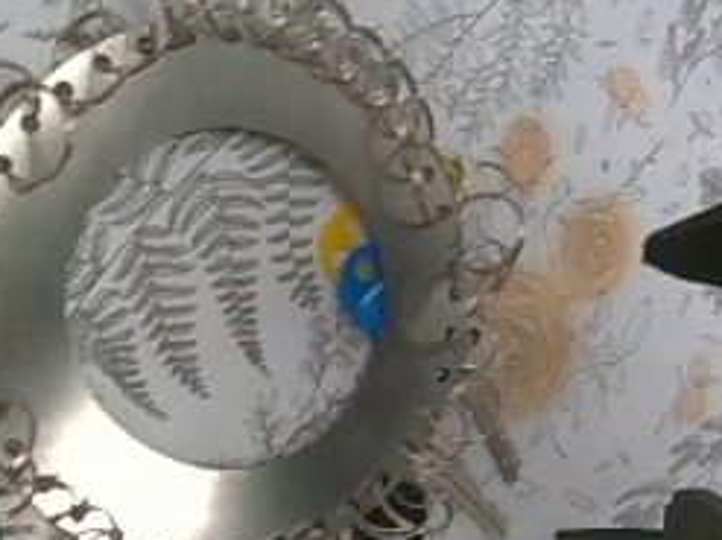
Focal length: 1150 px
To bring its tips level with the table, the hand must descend fourteen centimetres.
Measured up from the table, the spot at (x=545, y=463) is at zero centimetres.
